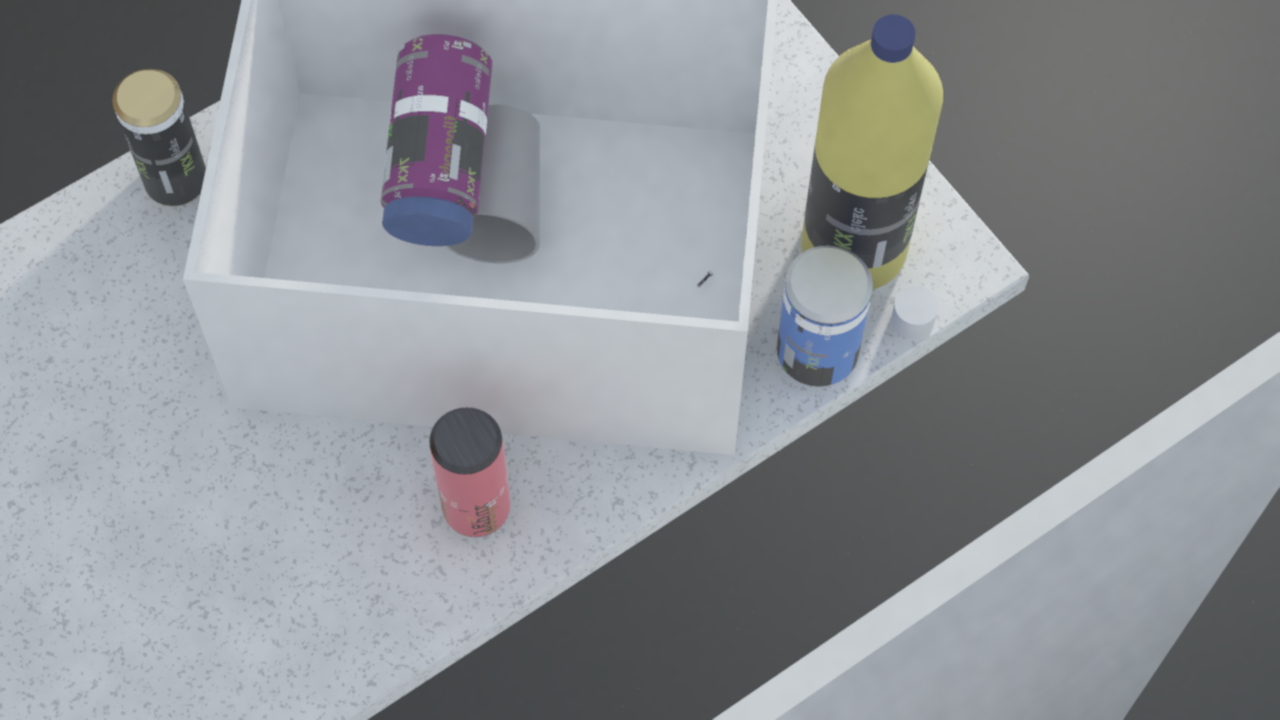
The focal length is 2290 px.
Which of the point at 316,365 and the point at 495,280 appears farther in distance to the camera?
the point at 495,280

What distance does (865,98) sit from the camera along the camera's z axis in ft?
5.357

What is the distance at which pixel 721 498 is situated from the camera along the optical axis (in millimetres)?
2561

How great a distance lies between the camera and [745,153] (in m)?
1.912

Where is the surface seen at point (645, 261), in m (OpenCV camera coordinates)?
(0.004, -0.080, 1.868)

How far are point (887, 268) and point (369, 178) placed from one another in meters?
0.435

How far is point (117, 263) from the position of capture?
1868mm

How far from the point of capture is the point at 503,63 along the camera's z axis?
186.2 centimetres

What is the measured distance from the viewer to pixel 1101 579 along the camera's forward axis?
61.60 inches

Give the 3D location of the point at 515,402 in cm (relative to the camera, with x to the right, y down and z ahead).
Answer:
(-9.5, 3.2, 174.8)

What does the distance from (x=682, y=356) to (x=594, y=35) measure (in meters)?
0.311

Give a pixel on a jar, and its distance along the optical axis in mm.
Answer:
[436, 140], 1742 mm

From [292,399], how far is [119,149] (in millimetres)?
1069

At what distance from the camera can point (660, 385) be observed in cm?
169.4

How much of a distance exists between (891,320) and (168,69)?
127.6 cm

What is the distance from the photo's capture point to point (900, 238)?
1799 mm

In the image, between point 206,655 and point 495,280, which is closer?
point 206,655

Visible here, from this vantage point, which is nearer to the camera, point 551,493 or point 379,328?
point 379,328
